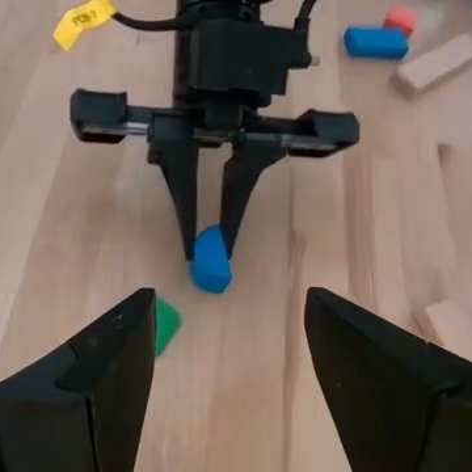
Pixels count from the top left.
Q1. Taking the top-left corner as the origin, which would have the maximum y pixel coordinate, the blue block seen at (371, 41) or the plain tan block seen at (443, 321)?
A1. the plain tan block

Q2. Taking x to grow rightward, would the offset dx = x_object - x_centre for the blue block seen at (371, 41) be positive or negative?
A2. positive

